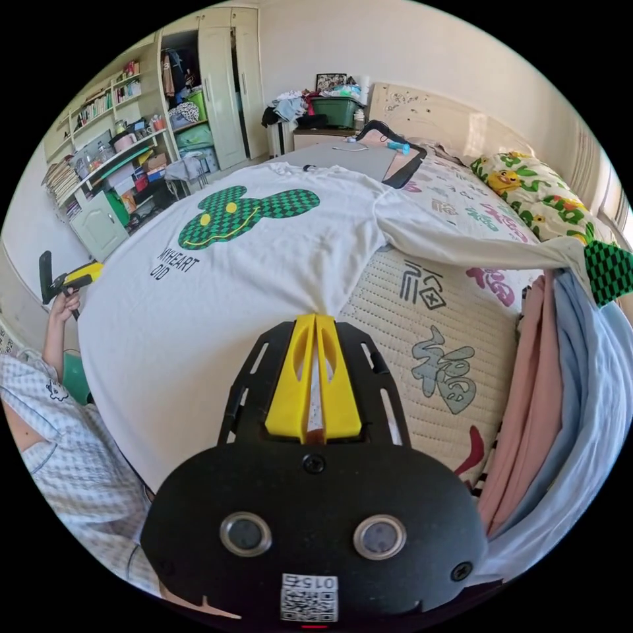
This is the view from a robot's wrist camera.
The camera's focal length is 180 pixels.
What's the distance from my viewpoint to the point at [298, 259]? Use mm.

approx. 255mm

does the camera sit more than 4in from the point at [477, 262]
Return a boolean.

true

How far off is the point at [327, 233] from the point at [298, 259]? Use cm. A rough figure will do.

approx. 7cm

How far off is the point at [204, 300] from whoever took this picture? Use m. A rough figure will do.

approx. 0.22m

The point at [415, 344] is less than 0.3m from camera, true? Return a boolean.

true

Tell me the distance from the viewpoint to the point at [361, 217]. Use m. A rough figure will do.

approx. 0.32m

